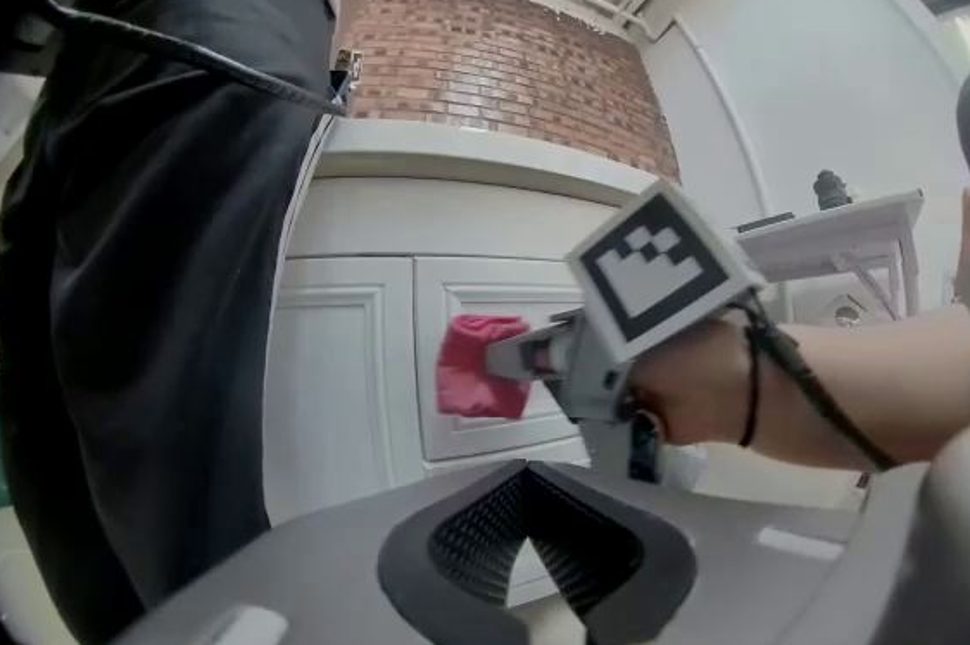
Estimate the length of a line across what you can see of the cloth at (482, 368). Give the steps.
Actual span ~ 8.5 cm
Edges: (481, 415), (484, 315)
Apparent span = sqrt((484 - 481)**2 + (415 - 315)**2) = 100 px
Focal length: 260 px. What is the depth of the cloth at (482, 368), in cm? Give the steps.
Depth = focal length * actual span / apparent span = 260 * 8.5 / 100 = 22.1 cm
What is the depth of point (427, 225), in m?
0.27
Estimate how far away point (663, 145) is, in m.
1.08
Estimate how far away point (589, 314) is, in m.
0.13
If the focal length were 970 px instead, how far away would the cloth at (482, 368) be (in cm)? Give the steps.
Depth = focal length * actual span / apparent span = 970 * 8.5 / 100 = 82.5 cm
